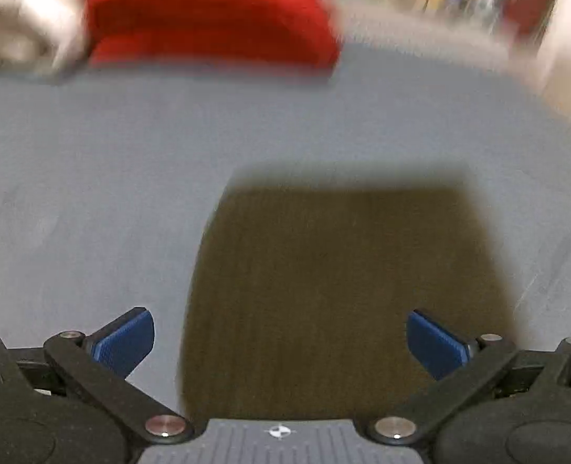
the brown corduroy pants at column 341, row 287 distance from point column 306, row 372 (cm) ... 8.2
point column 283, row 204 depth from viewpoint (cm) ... 35.7
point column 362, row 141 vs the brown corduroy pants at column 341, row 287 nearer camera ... brown corduroy pants at column 341, row 287
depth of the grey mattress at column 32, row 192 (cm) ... 43.7
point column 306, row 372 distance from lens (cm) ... 26.5
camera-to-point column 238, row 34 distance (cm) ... 75.1
